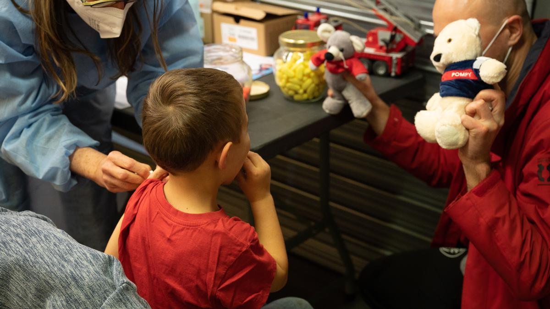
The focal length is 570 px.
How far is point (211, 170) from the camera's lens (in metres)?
0.95

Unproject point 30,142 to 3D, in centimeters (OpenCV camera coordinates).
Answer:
(-54, -3, 126)

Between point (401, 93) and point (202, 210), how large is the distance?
952 millimetres

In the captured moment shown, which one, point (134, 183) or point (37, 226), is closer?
point (37, 226)

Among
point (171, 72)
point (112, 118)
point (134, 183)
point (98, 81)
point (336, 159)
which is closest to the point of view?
point (171, 72)

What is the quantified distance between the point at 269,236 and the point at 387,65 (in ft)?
3.02

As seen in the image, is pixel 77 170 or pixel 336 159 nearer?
pixel 77 170

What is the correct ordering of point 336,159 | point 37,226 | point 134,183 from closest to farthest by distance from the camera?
point 37,226 → point 134,183 → point 336,159

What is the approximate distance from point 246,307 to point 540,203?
1.99ft

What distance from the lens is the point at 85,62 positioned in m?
1.33

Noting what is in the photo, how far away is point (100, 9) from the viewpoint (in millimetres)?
1149

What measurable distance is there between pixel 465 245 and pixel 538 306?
363 millimetres

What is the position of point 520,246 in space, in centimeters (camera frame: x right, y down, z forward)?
(46, 17, 107)

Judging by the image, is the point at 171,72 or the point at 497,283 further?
the point at 497,283

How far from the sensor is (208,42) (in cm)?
216

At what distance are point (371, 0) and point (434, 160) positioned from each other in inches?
19.9

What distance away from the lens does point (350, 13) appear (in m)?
1.99

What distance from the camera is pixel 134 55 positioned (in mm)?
1368

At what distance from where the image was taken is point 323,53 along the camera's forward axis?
1.45 metres

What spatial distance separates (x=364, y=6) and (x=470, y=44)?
32.1 inches

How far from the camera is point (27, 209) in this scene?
60.2 inches

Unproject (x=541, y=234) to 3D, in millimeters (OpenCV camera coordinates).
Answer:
(514, 154, 1099)

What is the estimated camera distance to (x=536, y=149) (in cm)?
114
